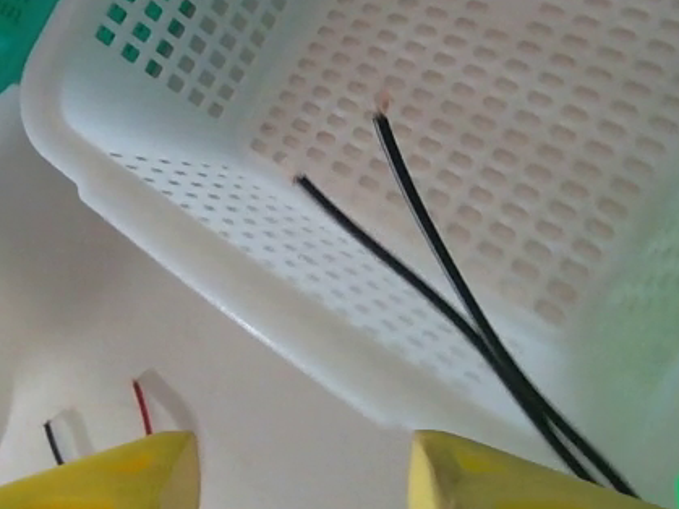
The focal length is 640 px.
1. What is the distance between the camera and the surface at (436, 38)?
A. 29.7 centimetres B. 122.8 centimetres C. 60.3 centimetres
A. 29.7 centimetres
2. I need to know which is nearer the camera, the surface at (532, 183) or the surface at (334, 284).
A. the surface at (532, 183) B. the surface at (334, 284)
B. the surface at (334, 284)
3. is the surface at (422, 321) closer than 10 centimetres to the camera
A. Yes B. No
B. No
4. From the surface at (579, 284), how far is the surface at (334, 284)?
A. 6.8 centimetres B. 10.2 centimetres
B. 10.2 centimetres
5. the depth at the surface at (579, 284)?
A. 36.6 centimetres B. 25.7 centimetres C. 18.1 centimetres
B. 25.7 centimetres
